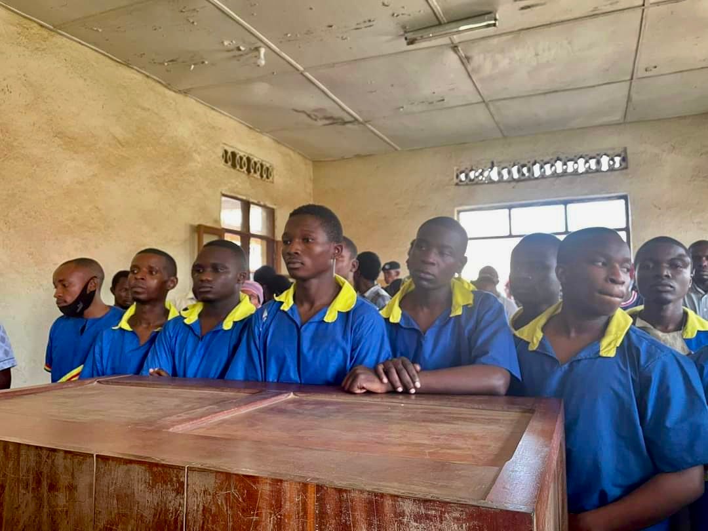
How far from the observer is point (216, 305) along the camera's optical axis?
2.13m

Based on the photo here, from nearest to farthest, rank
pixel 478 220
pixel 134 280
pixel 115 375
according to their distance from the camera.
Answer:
pixel 115 375 < pixel 134 280 < pixel 478 220

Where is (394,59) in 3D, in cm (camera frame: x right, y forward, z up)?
(33, 418, 168)

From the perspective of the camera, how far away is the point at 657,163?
5590 mm

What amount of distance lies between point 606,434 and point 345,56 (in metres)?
3.65

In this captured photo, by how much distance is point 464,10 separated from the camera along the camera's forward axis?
350 cm

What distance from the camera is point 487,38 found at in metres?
3.86

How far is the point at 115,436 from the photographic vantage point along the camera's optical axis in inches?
30.3

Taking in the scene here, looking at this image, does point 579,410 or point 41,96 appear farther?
point 41,96

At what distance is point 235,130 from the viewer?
18.2ft

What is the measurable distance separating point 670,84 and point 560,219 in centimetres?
180

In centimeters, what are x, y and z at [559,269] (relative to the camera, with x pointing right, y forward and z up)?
(61, 153, -1)

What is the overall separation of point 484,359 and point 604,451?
1.17 feet

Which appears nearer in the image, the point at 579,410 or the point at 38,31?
the point at 579,410

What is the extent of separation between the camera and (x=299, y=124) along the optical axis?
570cm

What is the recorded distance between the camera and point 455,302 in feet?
5.49

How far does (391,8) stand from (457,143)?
312 centimetres

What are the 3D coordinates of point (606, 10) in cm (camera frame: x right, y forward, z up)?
(171, 349, 173)

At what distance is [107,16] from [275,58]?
4.03 feet

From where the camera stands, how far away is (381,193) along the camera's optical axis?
6.79m

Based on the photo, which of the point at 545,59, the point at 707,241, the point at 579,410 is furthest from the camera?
the point at 545,59

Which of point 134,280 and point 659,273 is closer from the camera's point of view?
point 659,273

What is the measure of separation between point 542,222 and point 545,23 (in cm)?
290
